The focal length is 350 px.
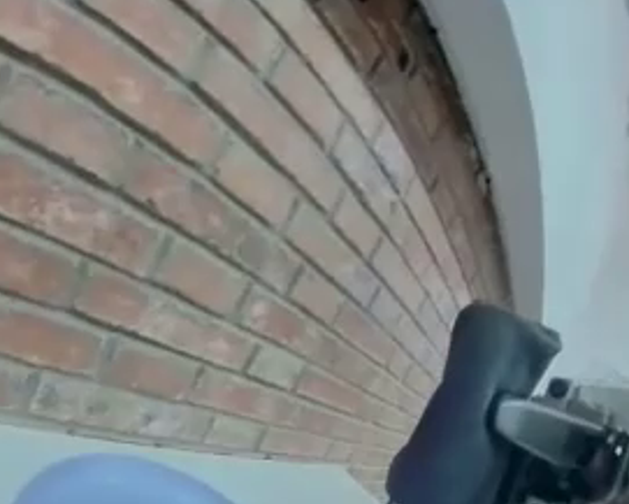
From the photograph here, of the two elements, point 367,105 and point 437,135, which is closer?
point 367,105

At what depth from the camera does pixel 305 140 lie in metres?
0.423

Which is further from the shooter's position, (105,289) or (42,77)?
(105,289)

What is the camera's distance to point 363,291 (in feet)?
1.914

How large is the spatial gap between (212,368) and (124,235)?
19.7 cm

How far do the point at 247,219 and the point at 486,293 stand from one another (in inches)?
34.78

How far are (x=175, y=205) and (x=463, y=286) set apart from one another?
30.00 inches

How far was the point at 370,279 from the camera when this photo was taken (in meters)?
0.588

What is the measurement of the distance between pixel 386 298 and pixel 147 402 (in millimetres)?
445

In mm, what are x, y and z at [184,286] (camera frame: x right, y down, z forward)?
(-132, 32, 347)

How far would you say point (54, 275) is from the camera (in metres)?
0.249

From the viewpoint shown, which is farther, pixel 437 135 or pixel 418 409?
pixel 418 409

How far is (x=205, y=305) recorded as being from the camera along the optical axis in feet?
1.218

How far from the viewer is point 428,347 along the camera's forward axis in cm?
85.8

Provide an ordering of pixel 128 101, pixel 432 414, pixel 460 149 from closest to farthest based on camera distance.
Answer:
pixel 432 414
pixel 128 101
pixel 460 149

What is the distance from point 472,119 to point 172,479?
2.328 ft

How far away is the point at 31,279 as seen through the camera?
0.235m

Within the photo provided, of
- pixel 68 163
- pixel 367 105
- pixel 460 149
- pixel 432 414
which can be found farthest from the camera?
pixel 460 149

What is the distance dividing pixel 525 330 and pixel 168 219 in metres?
0.298

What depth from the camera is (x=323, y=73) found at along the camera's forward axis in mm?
421

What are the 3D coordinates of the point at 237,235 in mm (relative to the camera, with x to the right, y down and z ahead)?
(-81, -19, 384)

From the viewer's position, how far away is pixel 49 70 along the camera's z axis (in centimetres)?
22.5

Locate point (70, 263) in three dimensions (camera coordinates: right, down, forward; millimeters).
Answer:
(-204, -2, 259)
